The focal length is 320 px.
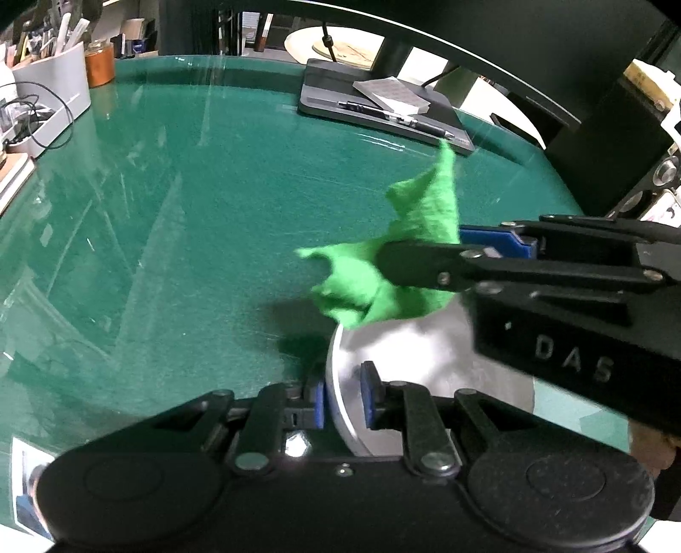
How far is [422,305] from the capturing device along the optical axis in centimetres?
14.5

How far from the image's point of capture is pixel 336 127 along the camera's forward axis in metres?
0.32

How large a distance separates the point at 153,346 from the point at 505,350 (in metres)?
0.18

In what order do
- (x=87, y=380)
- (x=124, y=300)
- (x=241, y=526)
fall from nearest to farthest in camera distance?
1. (x=241, y=526)
2. (x=87, y=380)
3. (x=124, y=300)

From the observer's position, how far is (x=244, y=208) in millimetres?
225

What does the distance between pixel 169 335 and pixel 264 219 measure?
0.358 ft

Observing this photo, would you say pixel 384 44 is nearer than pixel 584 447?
No

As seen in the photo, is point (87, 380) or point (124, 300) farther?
point (124, 300)

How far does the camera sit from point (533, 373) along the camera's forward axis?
0.06 m

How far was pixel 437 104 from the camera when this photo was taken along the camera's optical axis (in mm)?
400

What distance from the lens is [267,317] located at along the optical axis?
18.9cm

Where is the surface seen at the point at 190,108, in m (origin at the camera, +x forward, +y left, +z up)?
(0.274, 0.170, 0.203)

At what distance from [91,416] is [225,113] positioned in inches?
12.04

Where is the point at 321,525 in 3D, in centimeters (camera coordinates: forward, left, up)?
(4.3, 0.4, -3.9)

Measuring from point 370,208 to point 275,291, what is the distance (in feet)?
0.38

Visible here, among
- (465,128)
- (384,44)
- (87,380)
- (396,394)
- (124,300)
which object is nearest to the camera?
(396,394)

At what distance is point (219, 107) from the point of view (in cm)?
28.5

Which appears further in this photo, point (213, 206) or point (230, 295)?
point (213, 206)

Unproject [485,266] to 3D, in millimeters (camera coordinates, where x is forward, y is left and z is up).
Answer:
(96, -46, 9)

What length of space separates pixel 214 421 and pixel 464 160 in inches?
15.88

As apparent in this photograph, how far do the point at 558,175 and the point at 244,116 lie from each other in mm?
565

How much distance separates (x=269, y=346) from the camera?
0.592 feet

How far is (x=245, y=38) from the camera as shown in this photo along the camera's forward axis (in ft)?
6.37
